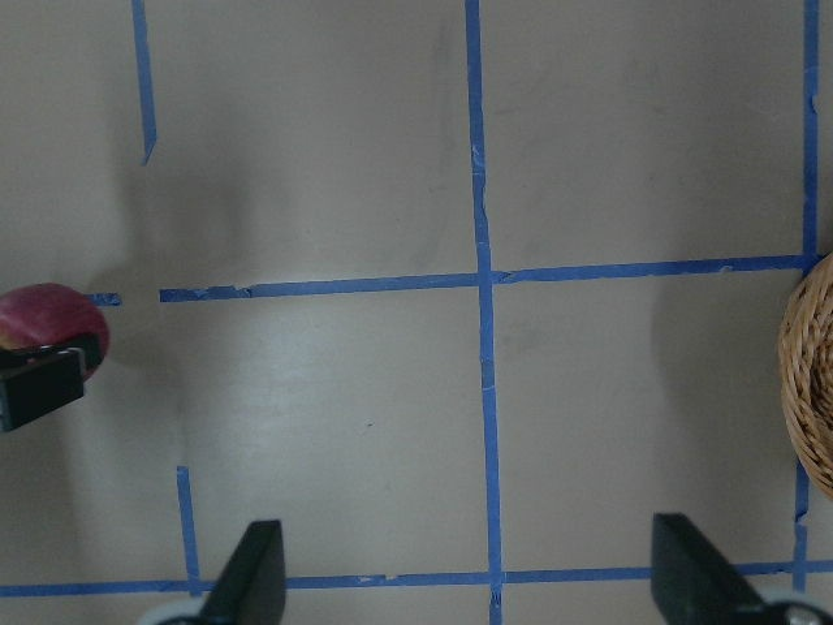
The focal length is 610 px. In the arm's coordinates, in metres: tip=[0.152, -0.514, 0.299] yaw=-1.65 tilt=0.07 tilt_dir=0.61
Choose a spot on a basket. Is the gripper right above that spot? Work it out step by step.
Basket: at (805, 337)
Where the gripper would land: (454, 365)
Gap right in the image ≈ 0.217 m
Gap up in the image ≈ 0.025 m
Image right, in the arm's axes = (cos(yaw), sin(yaw)) = (cos(-1.65), sin(-1.65)) = (-0.079, -0.997)
Image up, in the arm's axes = (-sin(yaw), cos(yaw)) = (0.997, -0.079)
Move = gap right × image right + gap up × image up = 0.217 × (-0.079, -0.997) + 0.025 × (0.997, -0.079) = (0.008, -0.218) m
Goal = tip + move = (0.152, -0.514) + (0.008, -0.218) = (0.160, -0.732) m
Length of the move = √(0.008² + (-0.218)²) = 0.218 m
Lined up (within 0.02 m)? 0.218 ≥ 0.02, so no
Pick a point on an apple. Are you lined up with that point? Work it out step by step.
Apple: at (42, 315)
Where the gripper would land: (454, 365)
Gap right in the image ≈ -0.256 m
Gap up in the image ≈ 0.048 m
Image right, in the arm's axes = (cos(yaw), sin(yaw)) = (cos(-1.65), sin(-1.65)) = (-0.079, -0.997)
Image up, in the arm's axes = (-sin(yaw), cos(yaw)) = (0.997, -0.079)
Move = gap right × image right + gap up × image up = -0.256 × (-0.079, -0.997) + 0.048 × (0.997, -0.079) = (0.068, 0.251) m
Goal = tip + move = (0.152, -0.514) + (0.068, 0.251) = (0.220, -0.263) m
Length of the move = √(0.068² + 0.251²) = 0.260 m
Lined up (within 0.02 m)? 0.260 ≥ 0.02, so no
